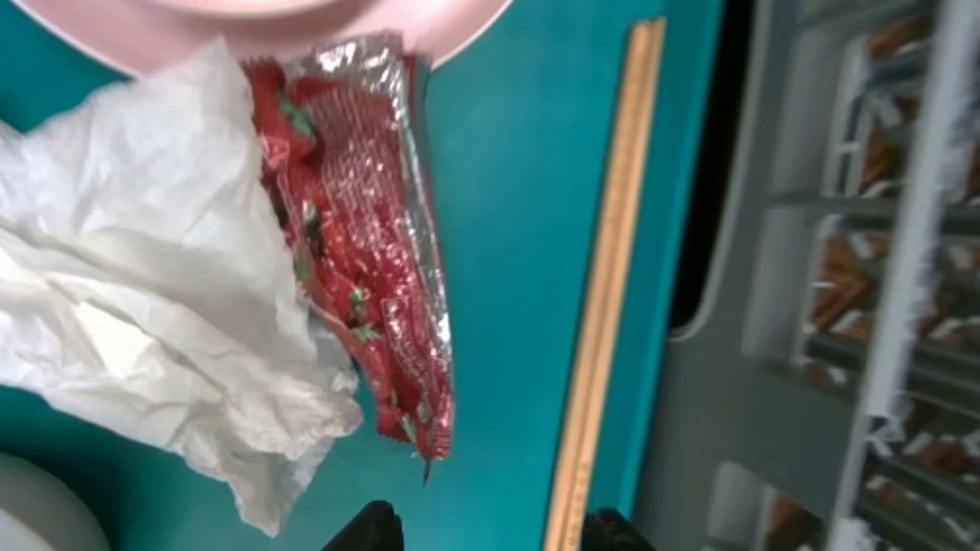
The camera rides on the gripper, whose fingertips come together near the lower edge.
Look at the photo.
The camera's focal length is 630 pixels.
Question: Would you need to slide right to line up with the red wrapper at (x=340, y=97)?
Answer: no

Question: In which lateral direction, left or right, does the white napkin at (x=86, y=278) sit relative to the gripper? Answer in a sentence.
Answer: Horizontally, the white napkin at (x=86, y=278) is offset from the gripper to the left.

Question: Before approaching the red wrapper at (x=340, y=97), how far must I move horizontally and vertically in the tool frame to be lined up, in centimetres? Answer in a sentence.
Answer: Aligning the claw with the red wrapper at (x=340, y=97) in the gripper's own frame takes 4.1 centimetres to the left and 5.0 centimetres up.

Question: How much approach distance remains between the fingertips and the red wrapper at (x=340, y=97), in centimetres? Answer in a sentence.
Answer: The approach-axis offset between the TCP and the red wrapper at (x=340, y=97) is 10.5 centimetres.

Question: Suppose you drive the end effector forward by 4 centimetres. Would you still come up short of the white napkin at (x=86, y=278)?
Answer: yes

